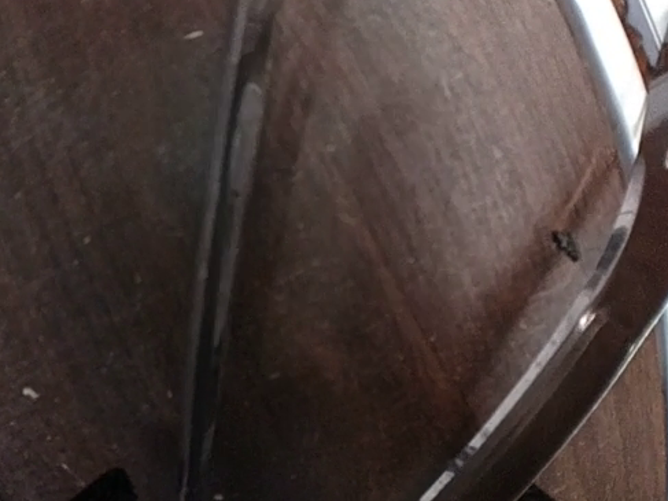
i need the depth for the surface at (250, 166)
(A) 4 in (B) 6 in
A
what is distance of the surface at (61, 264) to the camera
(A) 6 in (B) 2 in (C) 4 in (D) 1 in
C
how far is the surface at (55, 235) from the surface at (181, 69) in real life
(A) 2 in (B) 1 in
A
